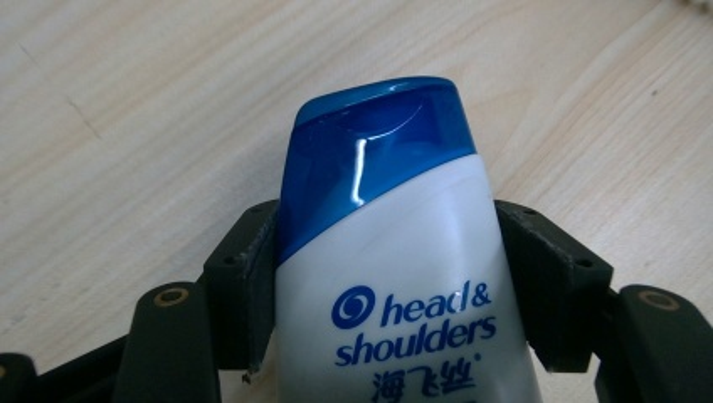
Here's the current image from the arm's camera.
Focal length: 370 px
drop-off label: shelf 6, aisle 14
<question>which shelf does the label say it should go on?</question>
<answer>shelf 6</answer>
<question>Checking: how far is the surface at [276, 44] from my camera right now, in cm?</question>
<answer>12.7 cm</answer>
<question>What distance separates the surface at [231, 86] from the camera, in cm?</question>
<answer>12.4 cm</answer>
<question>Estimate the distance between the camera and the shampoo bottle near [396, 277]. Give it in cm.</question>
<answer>7.2 cm</answer>
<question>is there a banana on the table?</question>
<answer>no, there isn't one</answer>
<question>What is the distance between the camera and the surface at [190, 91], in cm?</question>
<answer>12.3 cm</answer>
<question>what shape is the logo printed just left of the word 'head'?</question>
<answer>it's a round swirl, like a spiral.</answer>
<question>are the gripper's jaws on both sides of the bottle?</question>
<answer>yes, there's a black jaw on each side of it.</answer>
